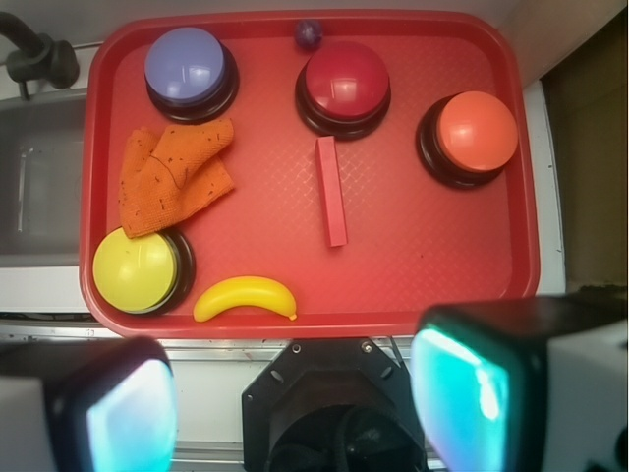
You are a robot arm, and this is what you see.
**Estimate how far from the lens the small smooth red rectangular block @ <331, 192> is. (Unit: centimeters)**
29.7 cm

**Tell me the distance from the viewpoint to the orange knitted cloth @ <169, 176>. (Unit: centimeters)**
28.0 cm

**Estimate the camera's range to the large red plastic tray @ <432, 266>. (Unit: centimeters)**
31.0 cm

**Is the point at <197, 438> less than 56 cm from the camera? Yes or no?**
Yes

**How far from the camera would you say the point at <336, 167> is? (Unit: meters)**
0.298 m

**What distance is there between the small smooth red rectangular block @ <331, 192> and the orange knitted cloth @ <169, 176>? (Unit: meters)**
0.144 m

